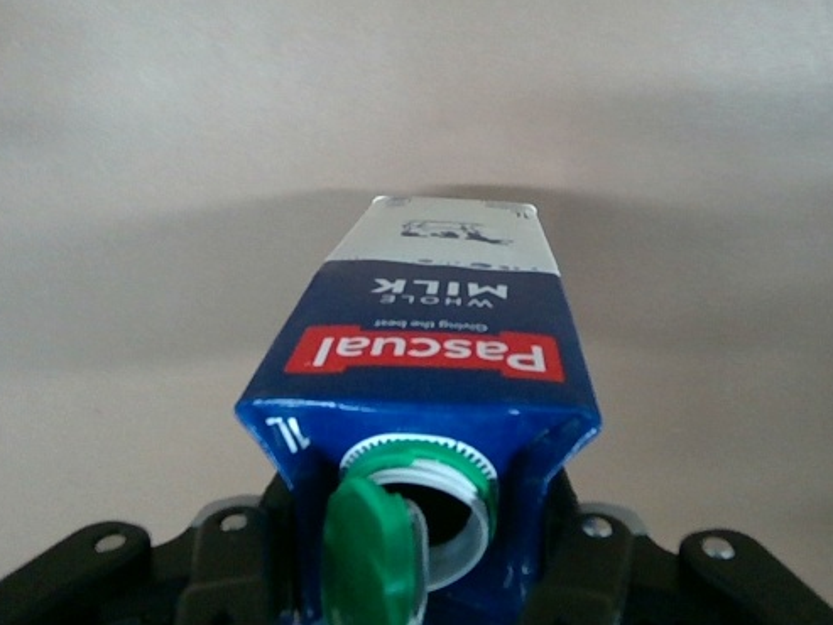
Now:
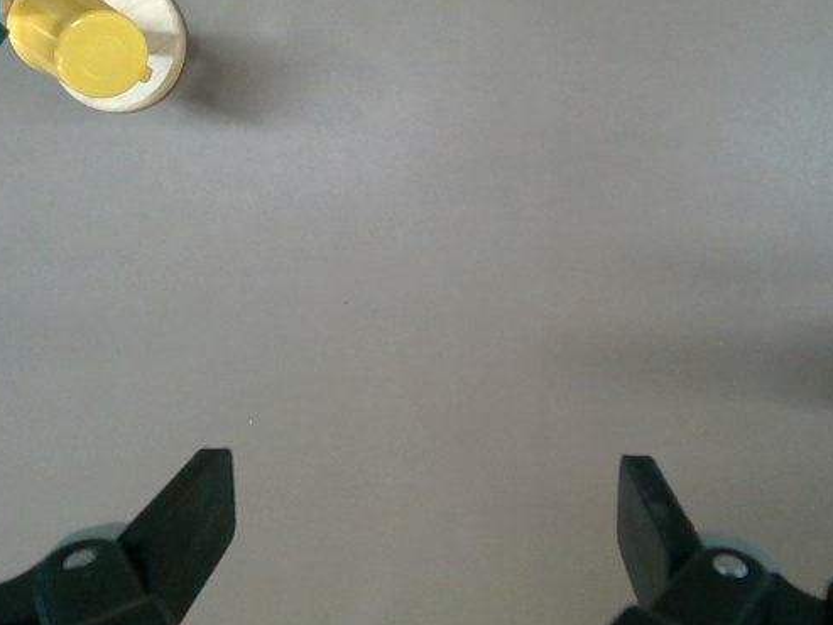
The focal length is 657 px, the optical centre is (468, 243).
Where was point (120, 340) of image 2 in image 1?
out of view
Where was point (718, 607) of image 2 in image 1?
on the gripper
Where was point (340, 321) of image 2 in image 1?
[89, 439]
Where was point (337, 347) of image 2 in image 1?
[90, 475]
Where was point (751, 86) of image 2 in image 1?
[722, 35]
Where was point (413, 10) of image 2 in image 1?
out of view
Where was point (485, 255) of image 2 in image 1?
hidden
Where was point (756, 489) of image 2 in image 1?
hidden
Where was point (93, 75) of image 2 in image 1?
out of view
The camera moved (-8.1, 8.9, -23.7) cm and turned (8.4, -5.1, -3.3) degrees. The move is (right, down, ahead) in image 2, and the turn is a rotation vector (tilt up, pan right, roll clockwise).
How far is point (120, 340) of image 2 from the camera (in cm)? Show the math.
In image 1: out of view, so can't triangulate
Depth ≈ 64.5 cm
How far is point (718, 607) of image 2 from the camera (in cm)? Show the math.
In image 1: it moves with the camera, so can't triangulate
Depth ≈ 9.5 cm
